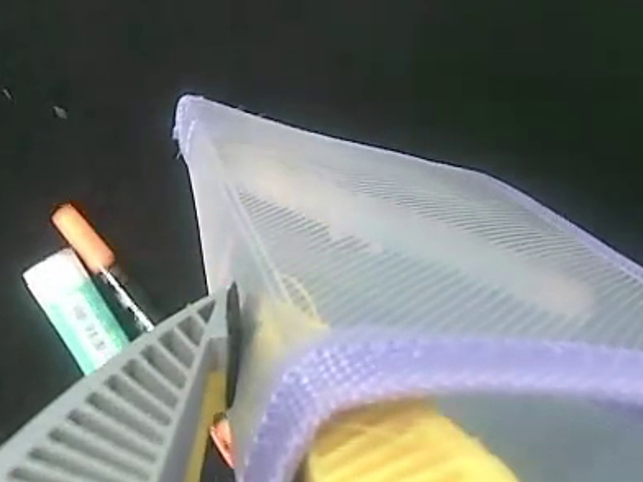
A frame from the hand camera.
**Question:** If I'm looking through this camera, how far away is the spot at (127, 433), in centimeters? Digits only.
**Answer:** 9.4

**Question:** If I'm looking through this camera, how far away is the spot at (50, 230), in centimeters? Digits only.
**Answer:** 28.6

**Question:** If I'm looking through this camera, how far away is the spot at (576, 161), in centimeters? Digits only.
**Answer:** 33.0

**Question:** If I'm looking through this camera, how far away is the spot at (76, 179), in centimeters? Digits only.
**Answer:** 28.8

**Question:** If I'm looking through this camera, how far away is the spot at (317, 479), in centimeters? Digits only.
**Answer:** 8.8

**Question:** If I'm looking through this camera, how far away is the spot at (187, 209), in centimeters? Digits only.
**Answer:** 29.6

